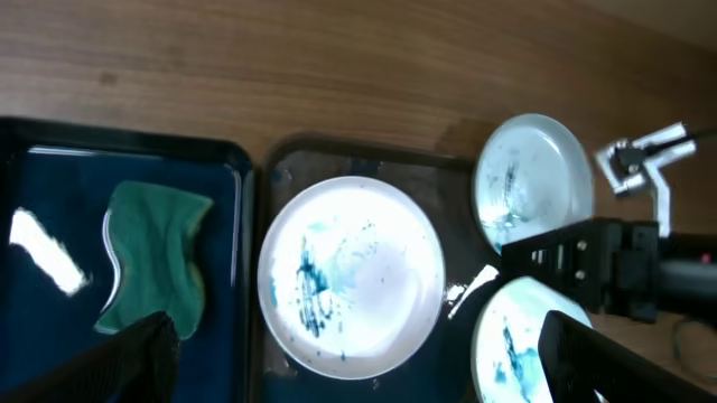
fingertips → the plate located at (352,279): 26.2 centimetres.
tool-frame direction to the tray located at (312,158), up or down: Down.
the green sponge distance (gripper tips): 23.5 centimetres.
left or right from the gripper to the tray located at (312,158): Left.
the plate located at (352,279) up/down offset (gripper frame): Down 15.1 centimetres.
